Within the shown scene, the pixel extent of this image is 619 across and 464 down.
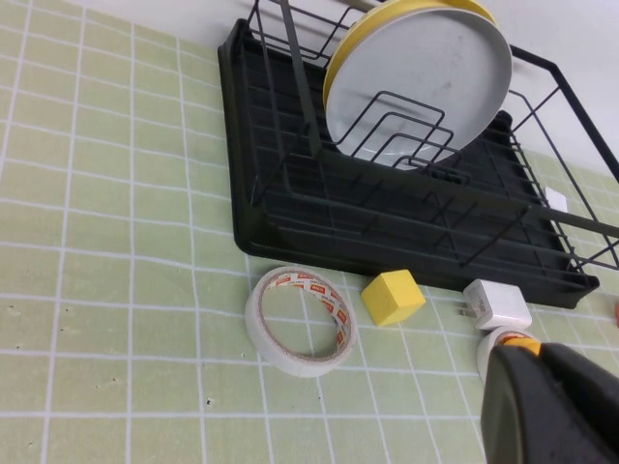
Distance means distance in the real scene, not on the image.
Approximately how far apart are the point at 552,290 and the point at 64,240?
0.504m

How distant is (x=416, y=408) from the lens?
49.5cm

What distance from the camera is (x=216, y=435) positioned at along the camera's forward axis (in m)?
0.404

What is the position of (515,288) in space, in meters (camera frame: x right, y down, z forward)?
(0.220, 0.051, 0.615)

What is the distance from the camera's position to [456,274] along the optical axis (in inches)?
23.21

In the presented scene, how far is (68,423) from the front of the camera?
1.205 ft

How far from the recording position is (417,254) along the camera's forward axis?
0.576 m

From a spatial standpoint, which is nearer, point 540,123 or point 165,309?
point 165,309

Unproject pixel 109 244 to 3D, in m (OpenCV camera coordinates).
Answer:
(-0.154, 0.003, 0.462)

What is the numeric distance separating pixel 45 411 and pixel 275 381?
0.161 meters

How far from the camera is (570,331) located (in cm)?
66.3

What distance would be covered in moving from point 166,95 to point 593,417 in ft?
1.894

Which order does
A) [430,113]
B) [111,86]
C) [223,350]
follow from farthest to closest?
1. [430,113]
2. [111,86]
3. [223,350]

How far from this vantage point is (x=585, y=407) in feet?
0.292

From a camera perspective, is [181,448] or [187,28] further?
[187,28]

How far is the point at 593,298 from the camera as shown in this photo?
72.5cm

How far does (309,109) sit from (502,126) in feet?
1.545

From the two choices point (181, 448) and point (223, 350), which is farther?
point (223, 350)

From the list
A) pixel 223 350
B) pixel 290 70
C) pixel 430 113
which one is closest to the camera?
pixel 223 350

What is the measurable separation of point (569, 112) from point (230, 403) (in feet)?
2.219

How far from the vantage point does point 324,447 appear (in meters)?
0.434

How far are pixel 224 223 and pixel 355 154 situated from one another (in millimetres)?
199

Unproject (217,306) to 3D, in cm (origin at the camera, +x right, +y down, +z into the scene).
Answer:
(-7.1, 5.4, 47.0)
